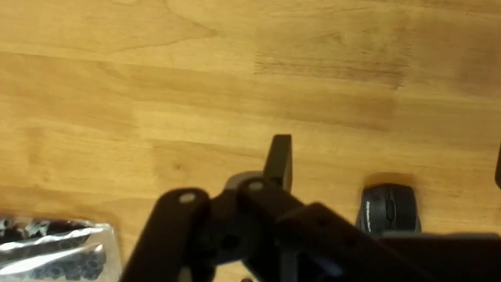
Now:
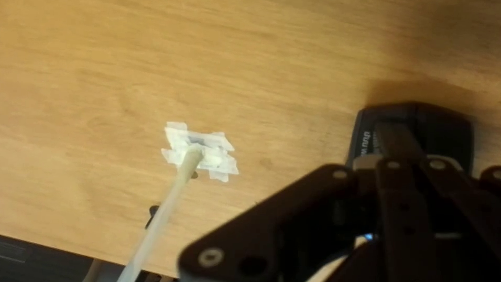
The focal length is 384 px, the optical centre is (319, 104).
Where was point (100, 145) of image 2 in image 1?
hidden
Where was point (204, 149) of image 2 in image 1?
hidden
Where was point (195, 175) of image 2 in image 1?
hidden
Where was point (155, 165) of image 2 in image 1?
hidden
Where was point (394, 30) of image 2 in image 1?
[375, 171]
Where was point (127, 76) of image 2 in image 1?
hidden
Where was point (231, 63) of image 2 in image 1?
[301, 193]
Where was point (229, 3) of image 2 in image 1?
[303, 168]
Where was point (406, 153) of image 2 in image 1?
on the gripper
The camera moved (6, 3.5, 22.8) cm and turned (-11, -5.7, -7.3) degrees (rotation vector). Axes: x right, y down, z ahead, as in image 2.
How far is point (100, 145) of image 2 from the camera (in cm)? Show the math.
In image 1: hidden, so can't triangulate
Depth ≈ 25.2 cm
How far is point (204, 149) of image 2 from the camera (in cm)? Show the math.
In image 1: hidden, so can't triangulate
Depth ≈ 23.7 cm
